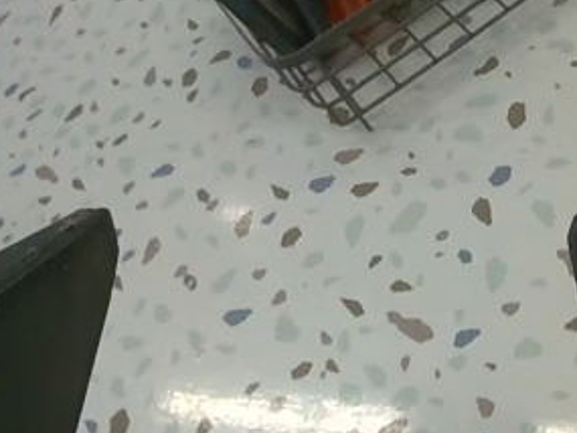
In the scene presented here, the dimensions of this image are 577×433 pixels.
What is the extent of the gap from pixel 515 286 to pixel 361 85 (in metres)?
0.168

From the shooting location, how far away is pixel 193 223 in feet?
1.872

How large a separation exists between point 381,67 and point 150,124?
8.11 inches

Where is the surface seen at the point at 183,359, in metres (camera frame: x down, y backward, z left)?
(0.088, -0.519, 0.065)

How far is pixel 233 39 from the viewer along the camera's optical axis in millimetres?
648

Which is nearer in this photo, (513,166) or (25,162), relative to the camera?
(513,166)

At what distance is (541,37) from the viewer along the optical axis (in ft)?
1.706

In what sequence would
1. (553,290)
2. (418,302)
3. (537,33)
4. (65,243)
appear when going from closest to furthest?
(65,243) → (553,290) → (418,302) → (537,33)

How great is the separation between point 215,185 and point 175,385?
0.474 feet

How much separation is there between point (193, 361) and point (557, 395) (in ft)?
0.731

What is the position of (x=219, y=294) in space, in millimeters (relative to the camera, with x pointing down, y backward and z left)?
(50, -531, 44)

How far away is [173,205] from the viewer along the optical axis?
587 millimetres

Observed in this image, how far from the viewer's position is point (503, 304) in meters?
0.446

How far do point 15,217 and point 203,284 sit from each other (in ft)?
0.660

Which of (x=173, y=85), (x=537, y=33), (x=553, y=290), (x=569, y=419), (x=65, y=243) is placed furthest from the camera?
(x=173, y=85)

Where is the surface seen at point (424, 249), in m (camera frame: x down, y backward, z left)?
(0.020, -0.483, -0.082)

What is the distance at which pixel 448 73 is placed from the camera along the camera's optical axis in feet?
1.769

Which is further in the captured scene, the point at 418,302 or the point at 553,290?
the point at 418,302

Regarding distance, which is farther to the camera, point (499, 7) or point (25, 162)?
point (25, 162)

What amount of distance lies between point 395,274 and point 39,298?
380 mm

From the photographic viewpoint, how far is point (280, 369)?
0.487m

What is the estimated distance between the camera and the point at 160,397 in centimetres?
51.3

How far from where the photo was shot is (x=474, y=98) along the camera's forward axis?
520 millimetres
